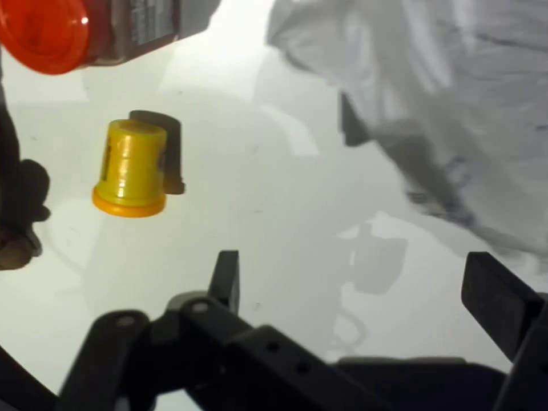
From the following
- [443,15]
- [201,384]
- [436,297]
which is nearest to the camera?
[201,384]

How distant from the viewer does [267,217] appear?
1.062ft

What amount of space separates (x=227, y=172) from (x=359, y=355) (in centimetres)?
21.4

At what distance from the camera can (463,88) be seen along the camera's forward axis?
0.821ft

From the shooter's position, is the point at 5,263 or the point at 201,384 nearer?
the point at 201,384

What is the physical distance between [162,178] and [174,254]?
9.2 cm

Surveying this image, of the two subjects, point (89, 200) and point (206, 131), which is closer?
point (206, 131)

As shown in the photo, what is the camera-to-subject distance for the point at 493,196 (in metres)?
0.276

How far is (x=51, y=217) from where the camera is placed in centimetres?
35.8

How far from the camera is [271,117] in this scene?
282 mm

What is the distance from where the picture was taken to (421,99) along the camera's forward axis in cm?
25.7

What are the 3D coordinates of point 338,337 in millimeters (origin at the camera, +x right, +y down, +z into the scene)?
(59, 119, 379)

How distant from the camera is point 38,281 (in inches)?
15.78

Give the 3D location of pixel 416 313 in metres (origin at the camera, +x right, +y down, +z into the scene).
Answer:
(0.120, 0.091, 0.352)

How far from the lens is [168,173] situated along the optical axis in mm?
316

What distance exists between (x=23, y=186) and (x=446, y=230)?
336 mm

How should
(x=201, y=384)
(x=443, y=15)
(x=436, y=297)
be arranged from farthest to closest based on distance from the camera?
(x=436, y=297), (x=443, y=15), (x=201, y=384)

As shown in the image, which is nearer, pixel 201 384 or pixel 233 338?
pixel 233 338

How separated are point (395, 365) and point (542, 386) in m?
0.028

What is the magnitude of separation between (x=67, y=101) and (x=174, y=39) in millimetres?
99

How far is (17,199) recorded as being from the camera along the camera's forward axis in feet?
1.158

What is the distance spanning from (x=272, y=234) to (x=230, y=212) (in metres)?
0.037

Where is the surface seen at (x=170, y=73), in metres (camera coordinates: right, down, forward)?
(-0.068, -0.087, 0.277)
